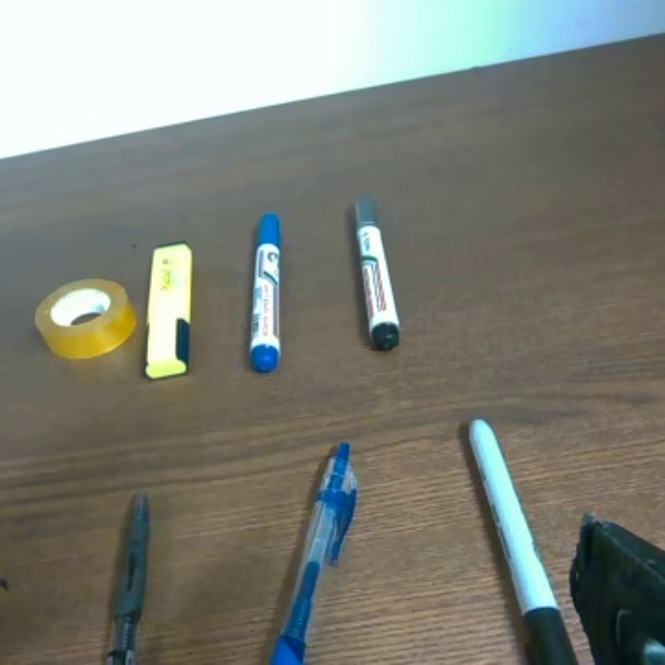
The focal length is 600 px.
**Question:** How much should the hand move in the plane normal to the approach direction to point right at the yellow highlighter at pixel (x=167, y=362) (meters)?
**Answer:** left: 0.065 m, then down: 0.079 m

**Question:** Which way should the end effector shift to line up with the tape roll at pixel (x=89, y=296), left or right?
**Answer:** left

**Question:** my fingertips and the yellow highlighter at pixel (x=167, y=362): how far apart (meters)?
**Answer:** 0.237 m

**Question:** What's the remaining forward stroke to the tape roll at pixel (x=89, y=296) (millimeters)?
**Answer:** 272 mm

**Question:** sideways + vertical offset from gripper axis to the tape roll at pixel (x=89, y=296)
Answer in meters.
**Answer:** left: 0.123 m, then down: 0.063 m

